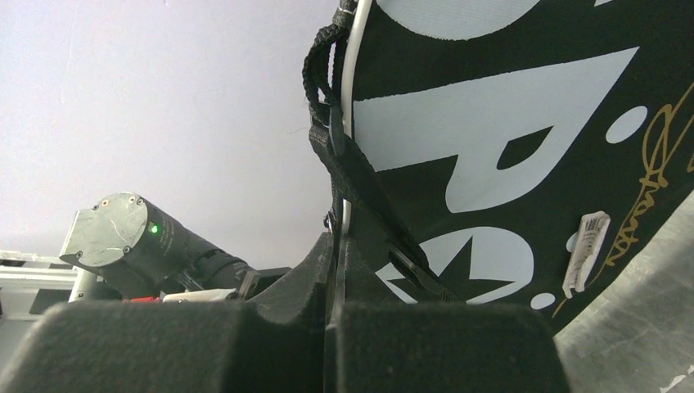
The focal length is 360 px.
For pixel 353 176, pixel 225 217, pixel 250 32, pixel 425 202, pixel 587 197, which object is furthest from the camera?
pixel 225 217

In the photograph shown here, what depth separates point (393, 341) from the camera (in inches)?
1.22

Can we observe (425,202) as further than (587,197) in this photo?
No

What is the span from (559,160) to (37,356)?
19.2 centimetres

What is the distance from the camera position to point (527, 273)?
21.8 cm

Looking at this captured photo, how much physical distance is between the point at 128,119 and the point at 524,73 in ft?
2.211

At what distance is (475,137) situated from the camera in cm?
15.2

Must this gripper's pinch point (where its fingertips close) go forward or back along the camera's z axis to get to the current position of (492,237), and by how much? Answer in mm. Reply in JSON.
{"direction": "forward", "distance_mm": 43}

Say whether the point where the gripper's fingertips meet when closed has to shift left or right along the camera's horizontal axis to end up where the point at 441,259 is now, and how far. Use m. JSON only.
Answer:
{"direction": "right", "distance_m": 0.054}

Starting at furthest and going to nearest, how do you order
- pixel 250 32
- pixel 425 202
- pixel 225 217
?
pixel 225 217, pixel 250 32, pixel 425 202

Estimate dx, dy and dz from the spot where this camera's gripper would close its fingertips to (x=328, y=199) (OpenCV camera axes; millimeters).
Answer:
(-49, -9, 629)

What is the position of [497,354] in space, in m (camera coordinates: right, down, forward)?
(0.012, 0.014, 0.030)

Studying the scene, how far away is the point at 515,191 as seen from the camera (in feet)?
0.578

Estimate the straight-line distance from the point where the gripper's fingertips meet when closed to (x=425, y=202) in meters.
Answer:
0.046

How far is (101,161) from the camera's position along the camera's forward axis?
25.69 inches

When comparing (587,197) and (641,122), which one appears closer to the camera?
(641,122)

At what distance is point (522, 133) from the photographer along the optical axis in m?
0.157

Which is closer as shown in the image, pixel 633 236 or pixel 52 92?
pixel 633 236

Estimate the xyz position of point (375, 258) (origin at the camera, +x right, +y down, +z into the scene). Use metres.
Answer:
(0.009, 0.027, 0.152)

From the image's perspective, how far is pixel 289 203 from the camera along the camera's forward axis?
30.23 inches

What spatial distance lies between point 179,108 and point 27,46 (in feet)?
0.728

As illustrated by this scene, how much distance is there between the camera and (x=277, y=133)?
679 millimetres

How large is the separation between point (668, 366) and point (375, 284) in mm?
291

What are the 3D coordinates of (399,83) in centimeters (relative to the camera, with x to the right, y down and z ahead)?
(1.7, -4.0, 12.9)

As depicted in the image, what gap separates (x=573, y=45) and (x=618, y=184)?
9.2cm

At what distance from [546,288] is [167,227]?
0.891ft

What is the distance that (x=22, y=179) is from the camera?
64.9 cm
